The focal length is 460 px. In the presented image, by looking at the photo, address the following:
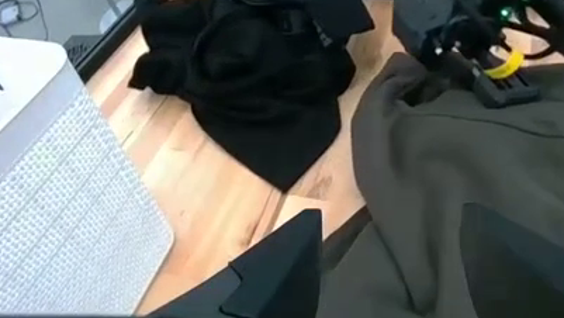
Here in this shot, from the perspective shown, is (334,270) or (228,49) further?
(228,49)

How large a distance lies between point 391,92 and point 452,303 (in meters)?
0.201

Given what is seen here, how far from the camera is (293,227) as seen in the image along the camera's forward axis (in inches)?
3.74

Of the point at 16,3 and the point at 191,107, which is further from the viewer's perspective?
the point at 16,3

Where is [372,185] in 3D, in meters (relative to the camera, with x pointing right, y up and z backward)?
(0.084, -0.024, -0.418)

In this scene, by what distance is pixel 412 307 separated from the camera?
0.371m

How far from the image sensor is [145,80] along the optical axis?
0.607m

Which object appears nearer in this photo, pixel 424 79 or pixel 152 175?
pixel 424 79

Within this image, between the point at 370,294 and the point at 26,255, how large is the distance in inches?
9.94

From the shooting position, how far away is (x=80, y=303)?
14.91 inches

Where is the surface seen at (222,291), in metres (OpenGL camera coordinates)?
(-0.008, -0.019, -0.068)

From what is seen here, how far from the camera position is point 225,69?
0.516m

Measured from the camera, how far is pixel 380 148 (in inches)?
16.58

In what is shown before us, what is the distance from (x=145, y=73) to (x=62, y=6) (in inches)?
88.54

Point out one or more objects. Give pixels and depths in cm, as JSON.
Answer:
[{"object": "black garment", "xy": [267, 92], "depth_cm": 52.2}]

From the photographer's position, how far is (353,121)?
1.494 feet

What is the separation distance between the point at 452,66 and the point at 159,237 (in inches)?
12.55

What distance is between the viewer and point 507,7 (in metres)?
0.362
